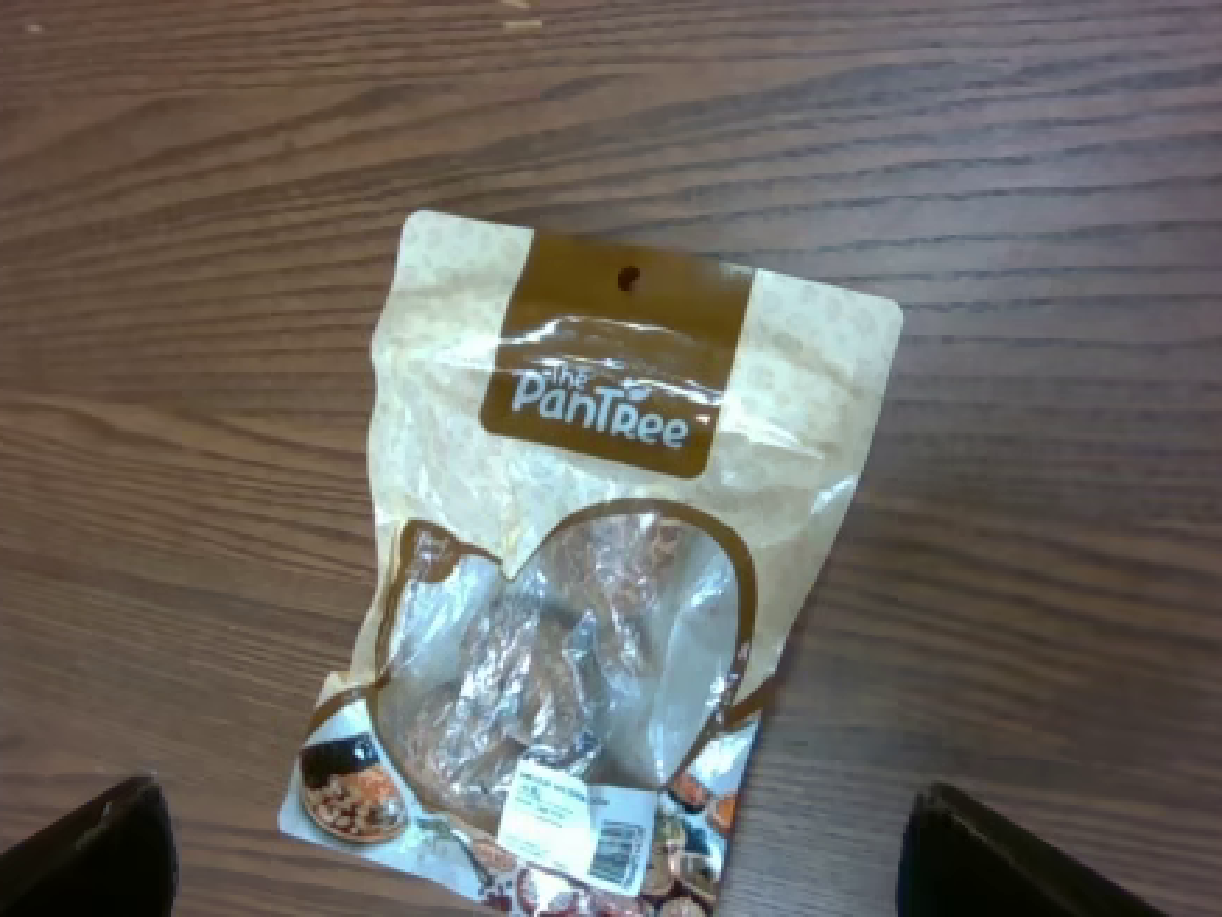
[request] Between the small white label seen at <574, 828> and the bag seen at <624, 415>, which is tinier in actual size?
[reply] the small white label
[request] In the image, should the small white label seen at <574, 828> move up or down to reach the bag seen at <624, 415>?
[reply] up
